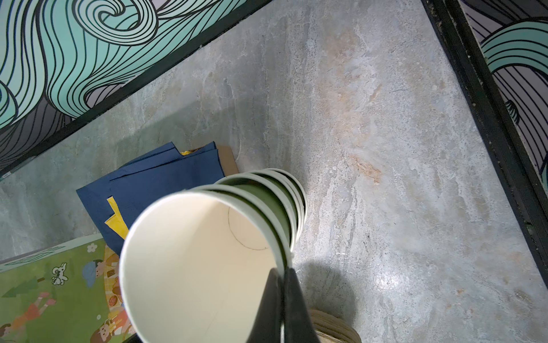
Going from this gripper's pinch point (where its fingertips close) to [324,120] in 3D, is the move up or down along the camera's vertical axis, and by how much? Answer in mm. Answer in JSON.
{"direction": "up", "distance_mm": 122}

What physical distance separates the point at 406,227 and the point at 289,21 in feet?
1.164

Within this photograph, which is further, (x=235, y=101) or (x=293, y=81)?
(x=235, y=101)

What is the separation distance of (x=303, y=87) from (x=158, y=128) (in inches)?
11.52

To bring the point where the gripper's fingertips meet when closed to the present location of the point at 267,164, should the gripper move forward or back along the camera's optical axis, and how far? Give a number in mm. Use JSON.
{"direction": "forward", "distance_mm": 239}

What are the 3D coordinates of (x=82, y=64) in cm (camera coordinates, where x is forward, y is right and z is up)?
(34.9, -36.2, 17.6)

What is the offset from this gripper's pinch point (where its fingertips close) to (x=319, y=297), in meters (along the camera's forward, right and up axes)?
(0.224, 0.062, -0.149)

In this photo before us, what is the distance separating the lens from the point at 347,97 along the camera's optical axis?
302 millimetres

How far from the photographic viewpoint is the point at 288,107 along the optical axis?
32.3 centimetres

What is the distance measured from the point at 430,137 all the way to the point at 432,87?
0.067m

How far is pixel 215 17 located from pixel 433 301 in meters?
0.570

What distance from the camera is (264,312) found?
6.7cm

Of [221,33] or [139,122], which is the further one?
[139,122]

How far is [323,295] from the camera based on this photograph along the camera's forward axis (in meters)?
0.316

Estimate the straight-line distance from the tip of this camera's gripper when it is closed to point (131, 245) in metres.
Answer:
0.076

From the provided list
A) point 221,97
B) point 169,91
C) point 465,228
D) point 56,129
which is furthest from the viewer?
point 56,129

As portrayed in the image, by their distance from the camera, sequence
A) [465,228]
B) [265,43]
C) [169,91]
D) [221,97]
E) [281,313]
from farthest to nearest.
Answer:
1. [169,91]
2. [221,97]
3. [265,43]
4. [465,228]
5. [281,313]

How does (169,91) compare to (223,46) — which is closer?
(223,46)

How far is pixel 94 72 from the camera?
0.371m

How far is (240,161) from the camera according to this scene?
13.55 inches

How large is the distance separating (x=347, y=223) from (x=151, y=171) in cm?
31.8

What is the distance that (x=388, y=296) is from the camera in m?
0.295

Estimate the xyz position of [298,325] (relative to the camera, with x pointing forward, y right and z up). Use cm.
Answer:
(6.4, 0.5, -4.9)

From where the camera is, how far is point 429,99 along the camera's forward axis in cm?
27.7

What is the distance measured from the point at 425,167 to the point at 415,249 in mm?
114

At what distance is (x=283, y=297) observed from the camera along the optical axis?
3.08 inches

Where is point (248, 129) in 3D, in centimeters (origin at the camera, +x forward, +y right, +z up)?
(34.0, -5.9, 6.5)
